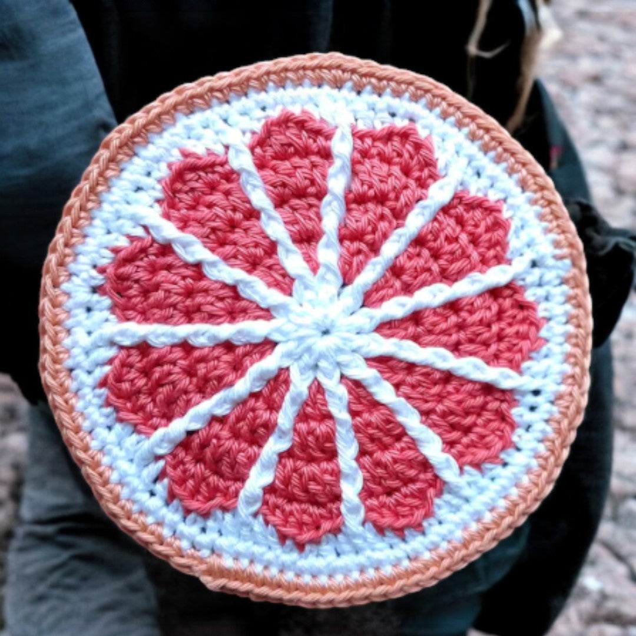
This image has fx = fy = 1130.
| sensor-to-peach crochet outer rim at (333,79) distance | 33cm |
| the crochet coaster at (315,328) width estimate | 16cm |
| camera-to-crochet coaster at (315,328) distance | 32cm |
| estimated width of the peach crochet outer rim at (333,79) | 16cm |
